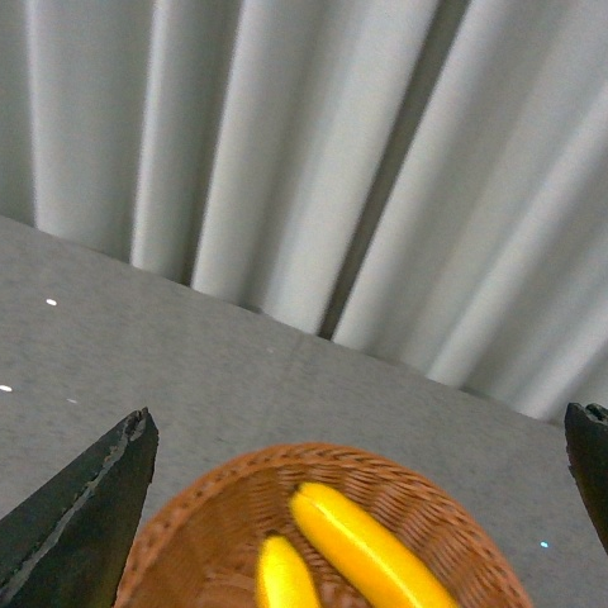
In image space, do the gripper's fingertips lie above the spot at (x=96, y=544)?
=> yes
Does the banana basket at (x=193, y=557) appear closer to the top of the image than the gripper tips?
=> no
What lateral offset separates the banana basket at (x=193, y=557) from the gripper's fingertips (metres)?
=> left 0.079 m
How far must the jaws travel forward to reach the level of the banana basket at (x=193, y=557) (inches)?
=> approx. 4.7 in
